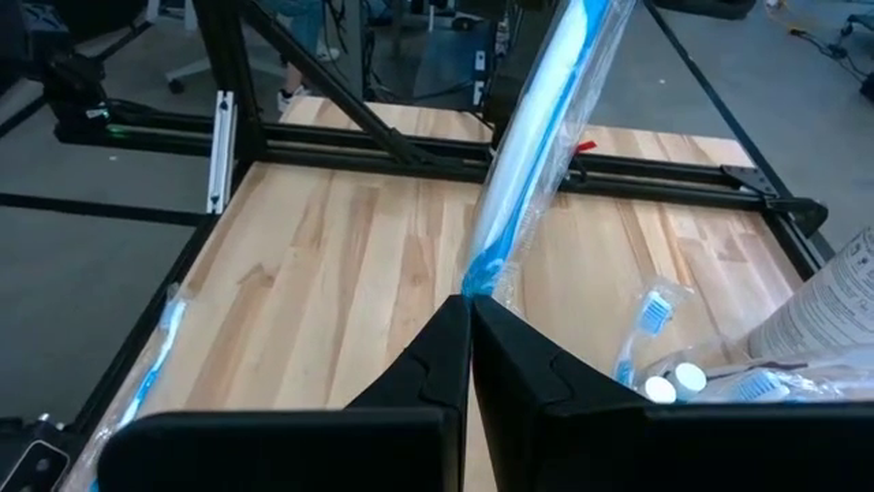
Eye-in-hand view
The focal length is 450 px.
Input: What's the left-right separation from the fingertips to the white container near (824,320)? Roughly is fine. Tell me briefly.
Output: Maybe 32 centimetres right.
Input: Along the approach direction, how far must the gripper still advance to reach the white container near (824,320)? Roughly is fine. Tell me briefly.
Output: Around 24 centimetres to go.
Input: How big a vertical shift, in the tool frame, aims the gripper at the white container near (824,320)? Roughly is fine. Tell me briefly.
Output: Just 14 centimetres down.
